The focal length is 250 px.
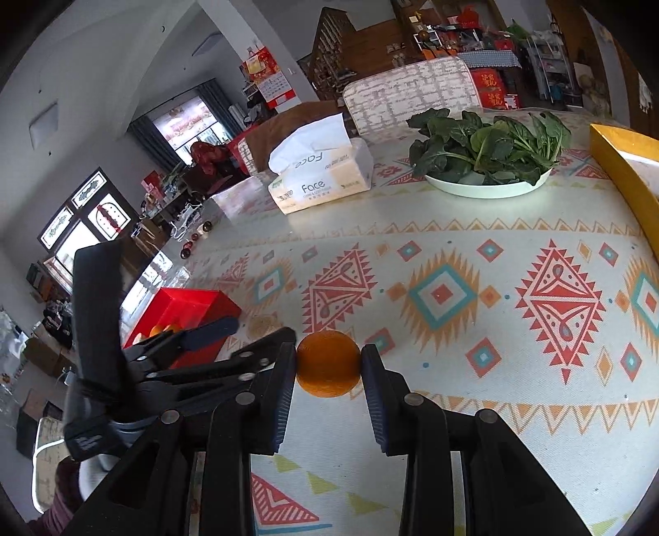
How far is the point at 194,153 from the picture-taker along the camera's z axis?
2967 mm

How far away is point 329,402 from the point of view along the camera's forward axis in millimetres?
157

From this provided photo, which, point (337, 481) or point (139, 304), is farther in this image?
point (139, 304)

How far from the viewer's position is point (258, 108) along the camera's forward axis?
2.317 meters

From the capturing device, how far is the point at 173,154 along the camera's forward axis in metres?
4.520

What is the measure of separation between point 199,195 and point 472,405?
12.635 ft

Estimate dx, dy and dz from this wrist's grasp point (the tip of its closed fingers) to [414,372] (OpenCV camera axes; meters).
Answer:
(0.053, 0.017, 0.013)

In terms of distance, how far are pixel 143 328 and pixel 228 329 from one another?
266 millimetres

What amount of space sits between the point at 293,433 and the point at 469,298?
0.501 feet

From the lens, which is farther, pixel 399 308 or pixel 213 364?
pixel 399 308

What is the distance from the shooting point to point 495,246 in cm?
16.7

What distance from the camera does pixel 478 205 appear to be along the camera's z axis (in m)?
0.203

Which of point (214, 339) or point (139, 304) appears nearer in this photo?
point (214, 339)

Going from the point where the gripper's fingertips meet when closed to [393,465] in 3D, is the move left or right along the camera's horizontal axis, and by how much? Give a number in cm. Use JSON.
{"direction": "right", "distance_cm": 3.6}

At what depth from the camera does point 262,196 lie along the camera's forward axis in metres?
0.523

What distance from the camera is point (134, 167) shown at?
3.809m

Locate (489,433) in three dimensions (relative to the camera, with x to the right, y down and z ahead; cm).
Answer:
(4.7, 4.2, 5.2)

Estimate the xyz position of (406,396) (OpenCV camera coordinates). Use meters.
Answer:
(0.026, 0.037, 0.075)

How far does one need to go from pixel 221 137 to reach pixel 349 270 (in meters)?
7.141

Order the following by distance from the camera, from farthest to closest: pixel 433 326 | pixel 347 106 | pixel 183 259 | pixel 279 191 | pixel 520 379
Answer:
pixel 347 106 → pixel 183 259 → pixel 279 191 → pixel 433 326 → pixel 520 379

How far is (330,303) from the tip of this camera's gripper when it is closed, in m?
0.090

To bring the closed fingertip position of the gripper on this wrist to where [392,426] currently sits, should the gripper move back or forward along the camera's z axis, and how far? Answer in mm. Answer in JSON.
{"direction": "back", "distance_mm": 64}

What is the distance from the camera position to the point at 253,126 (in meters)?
2.434

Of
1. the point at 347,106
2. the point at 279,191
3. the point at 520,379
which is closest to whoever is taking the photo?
the point at 520,379

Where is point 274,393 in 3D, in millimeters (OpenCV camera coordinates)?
(-17, 36, 77)

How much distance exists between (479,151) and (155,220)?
4.977m

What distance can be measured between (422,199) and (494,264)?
0.398 feet
